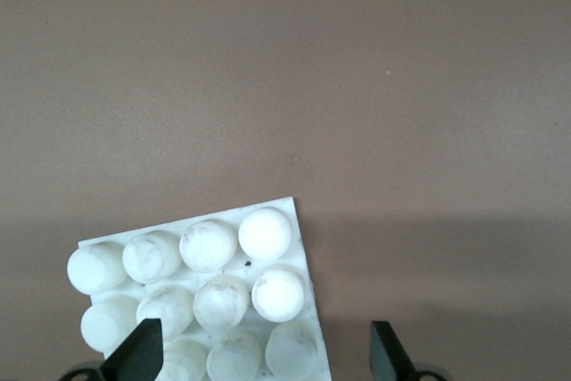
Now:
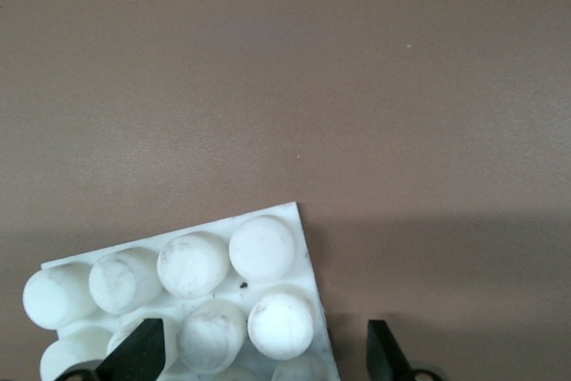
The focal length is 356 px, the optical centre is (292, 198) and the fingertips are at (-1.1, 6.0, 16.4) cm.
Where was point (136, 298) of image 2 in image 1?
[161, 271]
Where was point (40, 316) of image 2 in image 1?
[83, 283]
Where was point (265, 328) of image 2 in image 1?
[265, 296]
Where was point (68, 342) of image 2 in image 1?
[104, 306]
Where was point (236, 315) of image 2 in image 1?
[242, 287]
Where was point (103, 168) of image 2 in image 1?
[131, 163]
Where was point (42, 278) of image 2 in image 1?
[84, 253]
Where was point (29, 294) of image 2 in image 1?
[73, 266]
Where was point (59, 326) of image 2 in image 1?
[97, 292]
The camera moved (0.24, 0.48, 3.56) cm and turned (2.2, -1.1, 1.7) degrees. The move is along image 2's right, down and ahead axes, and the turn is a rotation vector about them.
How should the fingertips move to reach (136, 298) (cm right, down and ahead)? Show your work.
Match in image 1: (161, 271)
Lens distortion: small
Corrected for the turn = (161, 271) rotated by (-2.2, 1.1, -1.7) degrees = (170, 289)
Parallax in x = 170 - 136 = 34 px
Pixels from centre = 170 - 292 = -122 px
Depth = (focal length * move right - pixels from centre * move ahead) / parallax = (356 * 0.24 - (-122) * 3.56) / 34 = (85.44 - (-434.32)) / 34 = 519.76 / 34 = 15.3 cm
Right of the camera = (x - centre x) * depth / focal length = (136 - 292) * 15.3 / 356 = -6.7 cm
Down from the camera = (y - centre y) * depth / focal length = (298 - 198) * 15.3 / 356 = 4.3 cm
Offset = (right, down, depth) - fingertips = (-6.7, 4.3, 15.3) - (-1.1, 6.0, 16.4) = (-5.6, -1.7, -1.1) cm
Between the fingers? no
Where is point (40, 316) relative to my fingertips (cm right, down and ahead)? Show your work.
Match in image 1: (83, 283)
Lens distortion: small
Corrected for the turn = (83, 283) rotated by (-2.2, 1.1, -1.7) degrees = (93, 303)
Parallax in x = 93 - 40 = 53 px
Pixels from centre = 93 - 292 = -199 px
Depth = (focal length * move right - pixels from centre * move ahead) / parallax = (356 * 0.24 - (-199) * 3.56) / 53 = (85.44 - (-708.44)) / 53 = 793.88 / 53 = 15.0 cm
Right of the camera ~ -10.8 cm
Down from the camera ~ 5.0 cm
Offset = (right, down, depth) - fingertips = (-10.8, 5.0, 15.0) - (-1.1, 6.0, 16.4) = (-9.7, -1.0, -1.4) cm
Between the fingers? no
